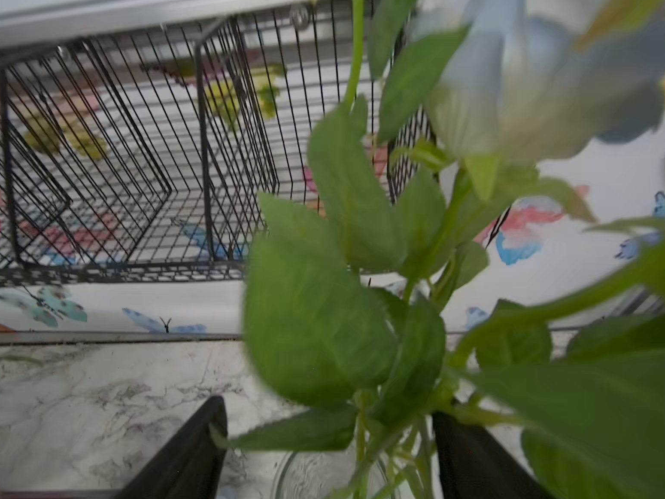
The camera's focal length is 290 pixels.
Input: Estimate how far from the lens pixel 657,22 is. Report lengths in cm. Round it. Digits only.
Output: 8
Input: Depth estimate for pixel 97,166, please. Report lengths in cm. Round it. Digits only.
Output: 31
Input: Could you tell me how far apart pixel 247,412 and pixel 80,301 really are? Report lengths in cm. Round it. Digits only.
Output: 33
Input: what is distance of pixel 247,412 to the camera
Report lengths in cm. Round it. Digits only.
Output: 39
Input: For this image, is pixel 80,301 less than 100 centimeters away from the camera? Reply YES or NO.
Output: YES
Input: Under 20 centimeters from the camera, pixel 478,483? Reply YES or NO.
Output: YES
